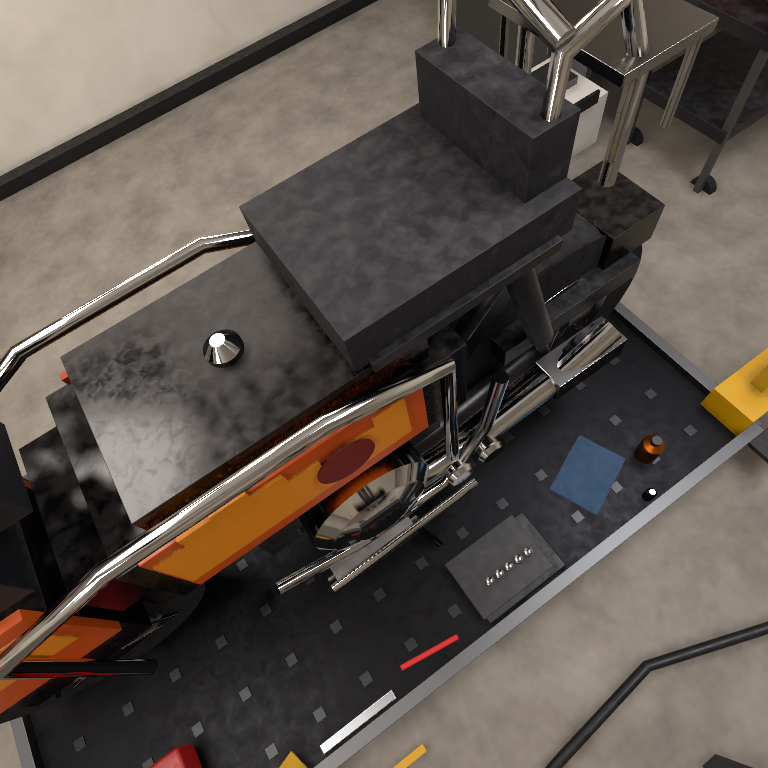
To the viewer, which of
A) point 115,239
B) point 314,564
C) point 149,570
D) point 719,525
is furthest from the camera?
point 115,239

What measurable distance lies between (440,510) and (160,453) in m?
1.210

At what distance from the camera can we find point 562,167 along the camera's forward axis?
1.257m

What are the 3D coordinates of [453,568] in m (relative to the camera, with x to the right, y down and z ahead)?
(0.290, 0.771, 2.276)

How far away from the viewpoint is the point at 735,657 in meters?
2.159

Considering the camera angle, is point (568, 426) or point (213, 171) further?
point (213, 171)

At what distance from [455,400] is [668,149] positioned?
2.855 metres

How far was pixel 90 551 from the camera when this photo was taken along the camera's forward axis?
139.0cm

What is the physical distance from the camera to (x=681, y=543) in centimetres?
237.3

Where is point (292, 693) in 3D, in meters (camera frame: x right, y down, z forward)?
(-0.367, 1.241, 2.185)

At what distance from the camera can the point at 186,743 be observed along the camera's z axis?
2.155 meters

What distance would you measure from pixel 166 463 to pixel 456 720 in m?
1.694

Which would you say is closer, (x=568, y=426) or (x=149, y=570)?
(x=149, y=570)

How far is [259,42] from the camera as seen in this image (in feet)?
14.302

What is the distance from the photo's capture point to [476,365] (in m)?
2.064

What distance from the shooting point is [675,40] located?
3.777 feet

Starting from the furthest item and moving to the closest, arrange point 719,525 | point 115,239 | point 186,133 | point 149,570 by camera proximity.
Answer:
1. point 186,133
2. point 115,239
3. point 719,525
4. point 149,570

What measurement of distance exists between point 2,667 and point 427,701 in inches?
63.13

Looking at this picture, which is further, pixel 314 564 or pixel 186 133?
pixel 186 133

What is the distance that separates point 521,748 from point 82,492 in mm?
1879

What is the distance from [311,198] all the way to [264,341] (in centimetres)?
38.1

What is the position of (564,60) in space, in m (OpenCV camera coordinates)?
(0.339, -0.607, 1.023)

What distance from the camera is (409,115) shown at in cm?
147.1
